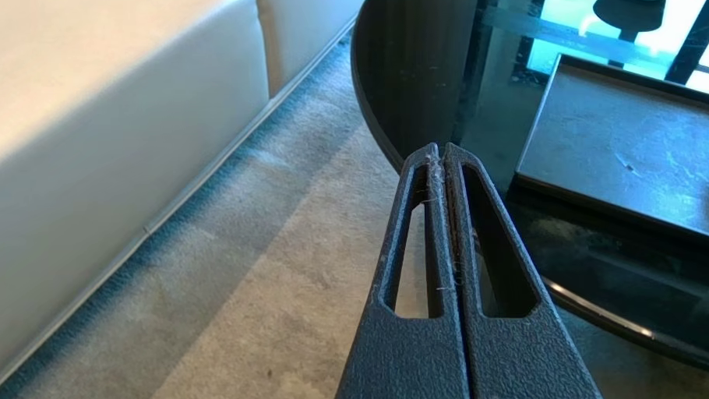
In camera coordinates, the surface at (47, 321) has a depth of 72 centimeters.
Straight-line distance, the surface at (47, 321) to the surface at (602, 139): 75 centimeters.
Checking the surface at (602, 139) against the surface at (246, 5), the farther from the camera turns out to be the surface at (246, 5).
